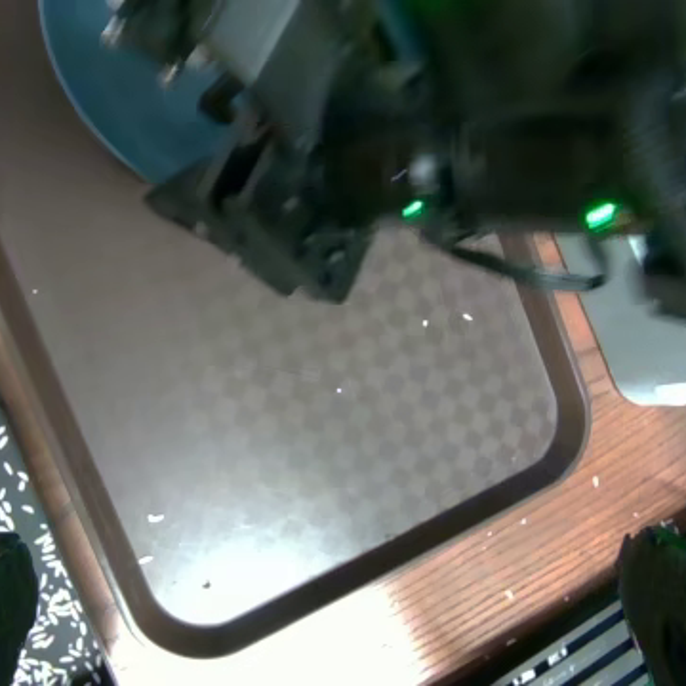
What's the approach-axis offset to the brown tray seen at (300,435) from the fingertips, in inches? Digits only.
8.8
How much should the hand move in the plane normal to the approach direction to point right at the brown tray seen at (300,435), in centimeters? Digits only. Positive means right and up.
[-1.3, -13.0]
